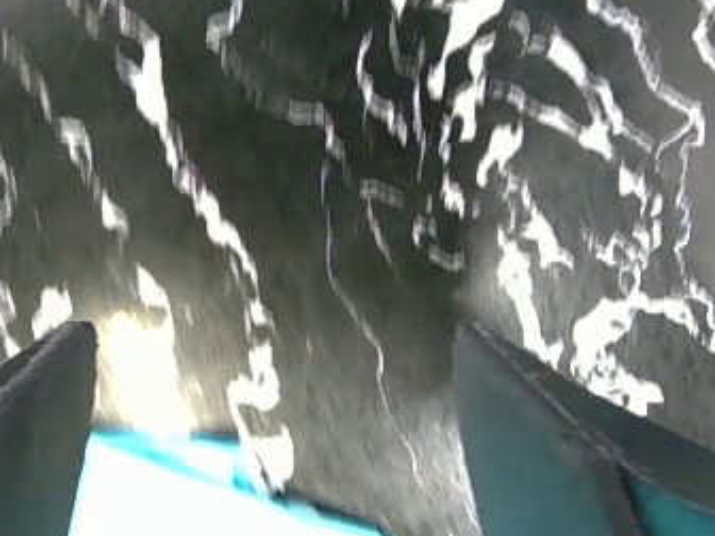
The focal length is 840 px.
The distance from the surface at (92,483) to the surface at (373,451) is 0.12 m.
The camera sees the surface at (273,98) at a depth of 0.32 m.
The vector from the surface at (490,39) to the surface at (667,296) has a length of 0.12 m.
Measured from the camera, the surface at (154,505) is 0.34 m away.
